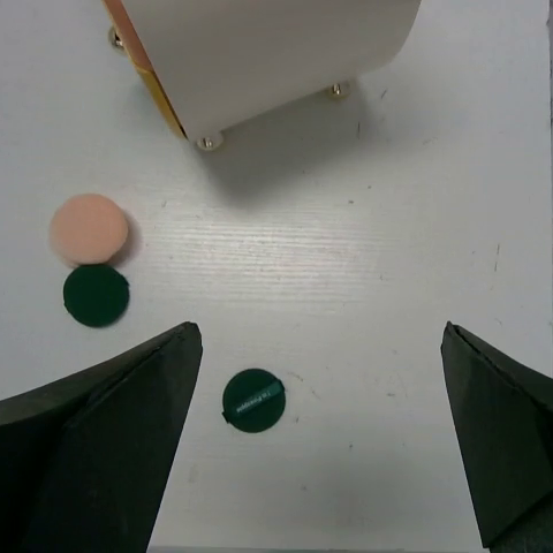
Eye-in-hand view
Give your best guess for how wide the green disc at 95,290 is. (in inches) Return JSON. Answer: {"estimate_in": 2.1}
